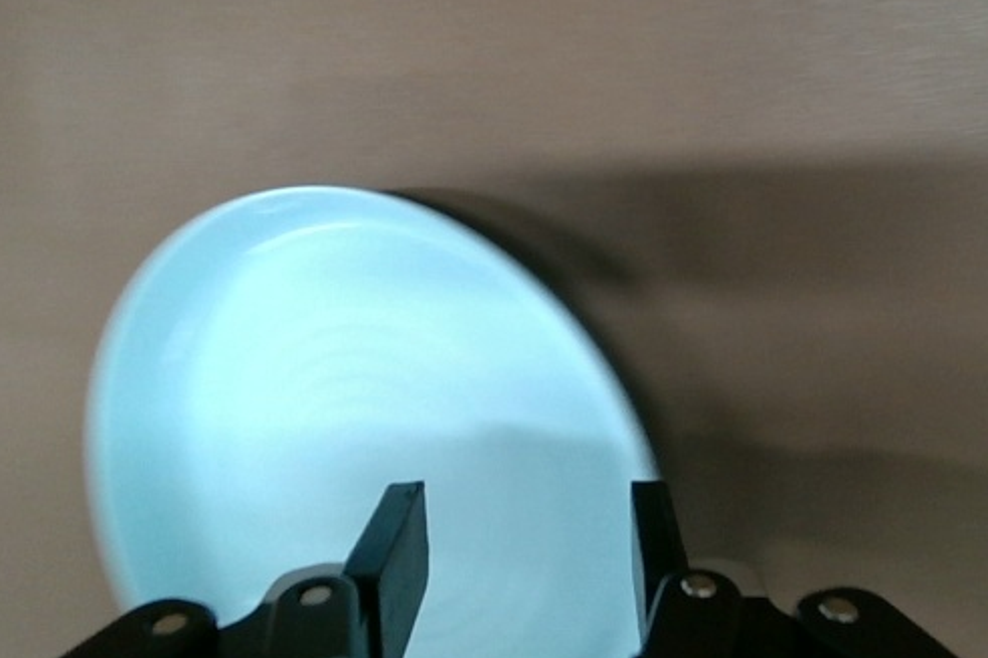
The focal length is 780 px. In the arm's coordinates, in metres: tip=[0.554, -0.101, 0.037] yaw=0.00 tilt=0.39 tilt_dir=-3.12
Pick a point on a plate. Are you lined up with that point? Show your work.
Plate: pixel (331, 377)
Spot straight below the gripper: (570, 474)
Offset right in the image ≈ -0.068 m
Offset up in the image ≈ 0.018 m
Image right, in the arm's axes = (cos(yaw), sin(yaw)) = (cos(0.00), sin(0.00)) = (1.000, 0.000)
Image up, in the arm's axes = (-sin(yaw), cos(yaw)) = (0.000, 1.000)
Move = offset right × image right + offset up × image up = -0.068 × (1.000, 0.000) + 0.018 × (0.000, 1.000) = (-0.068, 0.018) m
Target = tip + move = (0.554, -0.101) + (-0.068, 0.018) = (0.486, -0.083) m
Length of the move = √((-0.068)² + 0.018²) = 0.070 m
Lined up (within 0.02 m)? 0.070 ≥ 0.02, so no
